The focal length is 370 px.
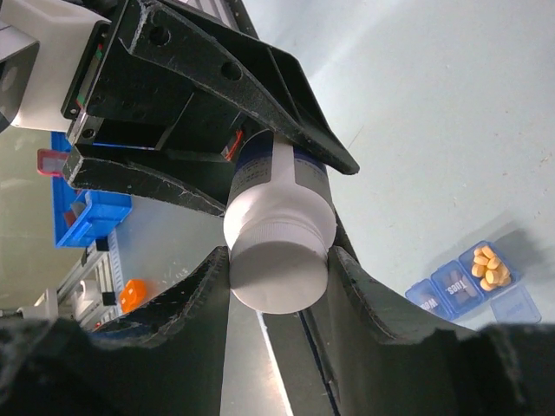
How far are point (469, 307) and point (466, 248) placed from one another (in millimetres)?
53

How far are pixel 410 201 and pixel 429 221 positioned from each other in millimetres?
27

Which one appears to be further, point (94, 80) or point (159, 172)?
point (159, 172)

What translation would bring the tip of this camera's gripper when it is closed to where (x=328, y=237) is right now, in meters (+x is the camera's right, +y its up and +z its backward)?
(0.019, 0.006, -0.004)

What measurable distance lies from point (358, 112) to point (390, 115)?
41 millimetres

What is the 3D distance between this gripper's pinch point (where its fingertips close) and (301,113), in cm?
8.1

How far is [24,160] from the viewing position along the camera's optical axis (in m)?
1.378

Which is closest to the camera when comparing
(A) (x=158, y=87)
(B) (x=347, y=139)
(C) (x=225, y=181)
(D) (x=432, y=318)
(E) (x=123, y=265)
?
(D) (x=432, y=318)

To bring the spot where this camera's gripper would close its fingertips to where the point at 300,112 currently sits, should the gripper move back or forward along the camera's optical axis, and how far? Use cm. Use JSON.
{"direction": "forward", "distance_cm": 4.2}

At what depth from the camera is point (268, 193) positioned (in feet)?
0.494

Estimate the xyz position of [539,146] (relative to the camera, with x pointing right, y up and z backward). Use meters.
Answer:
(0.209, 0.049, -0.291)

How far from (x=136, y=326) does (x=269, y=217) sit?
79mm

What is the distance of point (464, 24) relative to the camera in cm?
34.4

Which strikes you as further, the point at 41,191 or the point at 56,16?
the point at 41,191

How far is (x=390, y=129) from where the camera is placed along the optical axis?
0.384m

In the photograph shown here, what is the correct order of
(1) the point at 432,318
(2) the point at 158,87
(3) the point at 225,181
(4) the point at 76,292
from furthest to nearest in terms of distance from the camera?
(4) the point at 76,292
(3) the point at 225,181
(2) the point at 158,87
(1) the point at 432,318

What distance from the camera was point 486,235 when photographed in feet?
1.019

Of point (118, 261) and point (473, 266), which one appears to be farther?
point (118, 261)

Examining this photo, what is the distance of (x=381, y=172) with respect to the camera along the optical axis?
1.266 ft

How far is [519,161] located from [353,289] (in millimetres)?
278

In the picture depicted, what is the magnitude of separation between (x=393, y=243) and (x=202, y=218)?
1.051 feet

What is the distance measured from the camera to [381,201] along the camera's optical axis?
382 mm

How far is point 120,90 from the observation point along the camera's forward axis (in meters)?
0.167

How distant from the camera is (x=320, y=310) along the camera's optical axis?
0.413 metres

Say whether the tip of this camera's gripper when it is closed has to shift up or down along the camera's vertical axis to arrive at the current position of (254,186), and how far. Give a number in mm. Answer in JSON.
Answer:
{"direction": "up", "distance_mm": 27}

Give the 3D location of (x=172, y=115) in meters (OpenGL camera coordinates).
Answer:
(-0.056, 0.049, -0.198)

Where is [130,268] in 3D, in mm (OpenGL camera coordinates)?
(-290, -119, -737)
